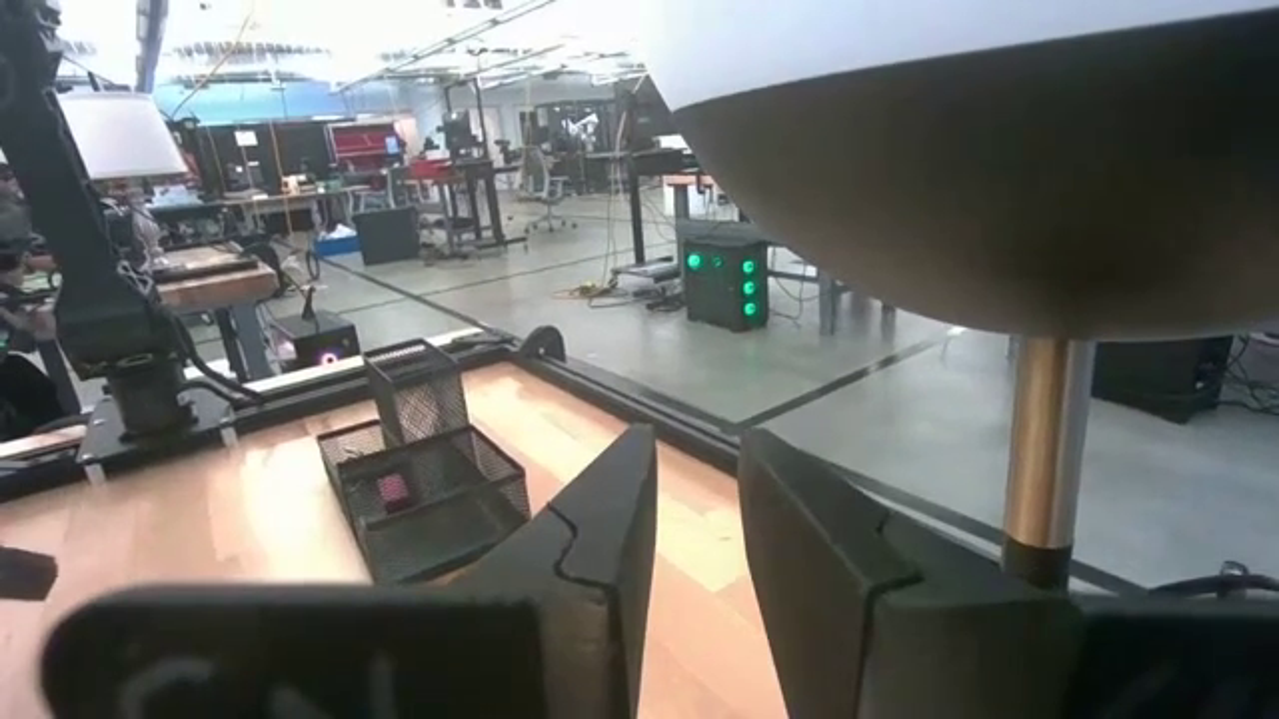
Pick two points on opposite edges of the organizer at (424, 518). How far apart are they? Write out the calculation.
Physical span ≈ 11.4 cm
Edges: (349, 518), (505, 455)
Apparent span = √((505 − 349)² + (518 − 455)²) = 168 px
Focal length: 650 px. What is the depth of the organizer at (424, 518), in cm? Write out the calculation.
Distance from the camera = focal length × physical span / apparent span = 650 × 11.4 / 168 = 44.1 cm
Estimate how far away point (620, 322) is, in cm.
393.5
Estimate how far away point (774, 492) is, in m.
0.086
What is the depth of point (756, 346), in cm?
332.4
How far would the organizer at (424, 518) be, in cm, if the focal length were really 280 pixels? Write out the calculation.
Distance from the camera = focal length × physical span / apparent span = 280 × 11.4 / 168 = 19.0 cm
